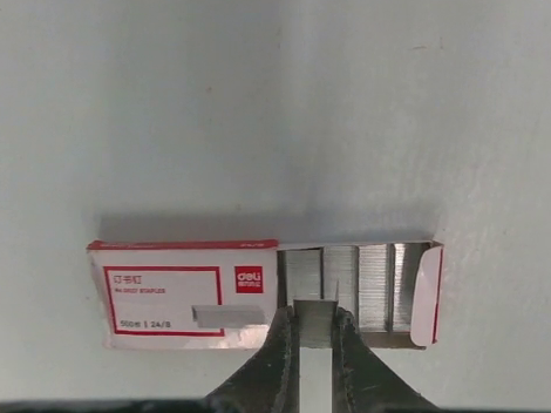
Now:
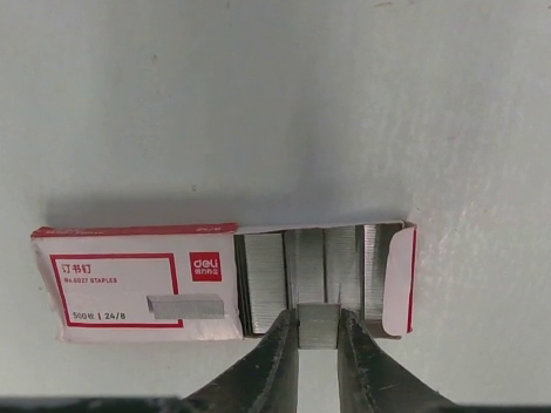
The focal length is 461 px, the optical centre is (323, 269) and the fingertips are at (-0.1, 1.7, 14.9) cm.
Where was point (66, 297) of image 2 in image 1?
[115, 306]
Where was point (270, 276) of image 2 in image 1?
[308, 289]
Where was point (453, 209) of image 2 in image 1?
[475, 230]
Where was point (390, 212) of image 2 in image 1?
[419, 232]
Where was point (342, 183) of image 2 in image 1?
[375, 205]
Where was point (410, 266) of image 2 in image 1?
[437, 282]
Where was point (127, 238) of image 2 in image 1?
[176, 252]
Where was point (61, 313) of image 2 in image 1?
[109, 321]
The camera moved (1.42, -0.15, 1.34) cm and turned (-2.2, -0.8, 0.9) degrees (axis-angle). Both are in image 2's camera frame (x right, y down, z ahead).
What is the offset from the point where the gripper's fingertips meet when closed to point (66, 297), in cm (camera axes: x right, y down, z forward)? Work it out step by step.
Same point in image 1: (115, 306)
Lens distortion: small
With the camera's turn undone = (115, 306) rotated by (2.2, 0.8, -0.9) degrees = (124, 291)
Shift in x = 124 − 66 = 58 px
Pixels from centre = 124 − 323 = -199 px
Depth = (focal length × move right − pixels from centre × move ahead) ÷ shift = (461 × 1.42 − (-199) × 1.34) ÷ 58 = (654.62 − (-266.66)) ÷ 58 = 921.28 ÷ 58 = 15.9 cm
Right of the camera = (x − centre x) × depth ÷ focal length = (66 − 323) × 15.9 ÷ 461 = -8.9 cm
Down from the camera = (y − centre y) × depth ÷ focal length = (297 − 269) × 15.9 ÷ 461 = 1.0 cm
From the fingertips = (right, down, depth) − fingertips = (-8.9, 1.0, 15.9) − (-0.1, 1.7, 14.9) = (-8.8, -0.7, 1.0) cm
Is that point where the fingertips would close? no
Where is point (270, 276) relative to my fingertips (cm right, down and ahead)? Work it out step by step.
Same point in image 1: (308, 289)
Lens distortion: small
With the camera's turn undone = (308, 289) rotated by (2.2, 0.8, -0.9) degrees = (315, 271)
Shift in x = 315 − 270 = 45 px
Pixels from centre = 315 − 323 = -8 px
Depth = (focal length × move right − pixels from centre × move ahead) ÷ shift = (461 × 1.42 − (-8) × 1.34) ÷ 45 = (654.62 − (-10.72)) ÷ 45 = 665.34 ÷ 45 = 14.8 cm
Right of the camera = (x − centre x) × depth ÷ focal length = (270 − 323) × 14.8 ÷ 461 = -1.7 cm
Down from the camera = (y − centre y) × depth ÷ focal length = (276 − 269) × 14.8 ÷ 461 = 0.2 cm
From the fingertips = (right, down, depth) − fingertips = (-1.7, 0.2, 14.8) − (-0.1, 1.7, 14.9) = (-1.6, -1.5, -0.1) cm
Is that point where the fingertips would close? maybe
